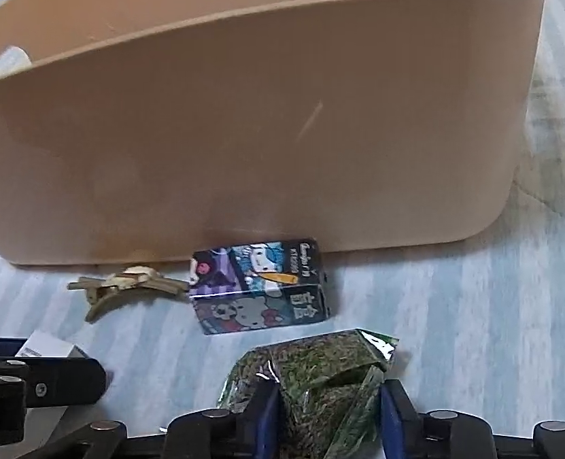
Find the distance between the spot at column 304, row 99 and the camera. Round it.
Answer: approx. 15 centimetres
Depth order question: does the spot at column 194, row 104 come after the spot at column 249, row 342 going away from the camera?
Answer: nope
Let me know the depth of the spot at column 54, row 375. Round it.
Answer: approx. 16 centimetres
